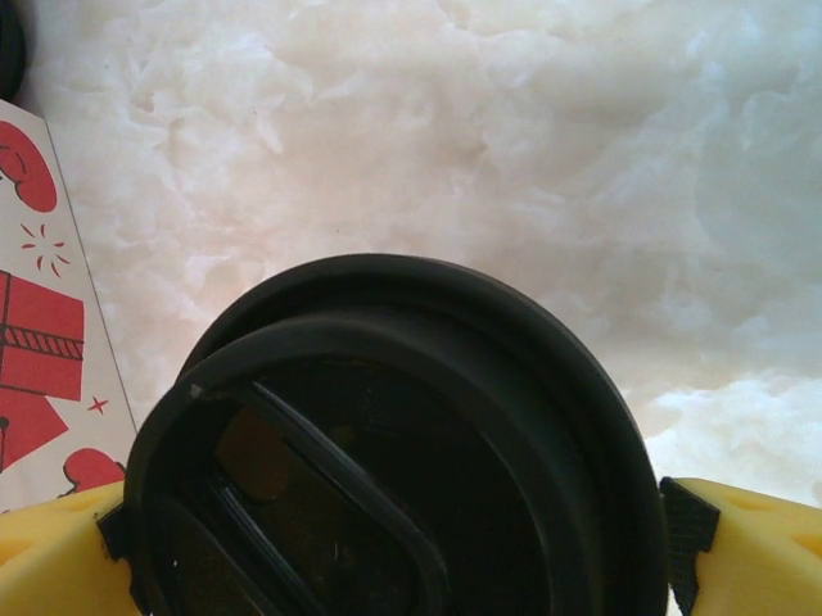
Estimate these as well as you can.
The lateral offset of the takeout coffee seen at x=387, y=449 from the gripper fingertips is four millimetres left.
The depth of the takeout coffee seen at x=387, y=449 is seventy-eight millimetres.
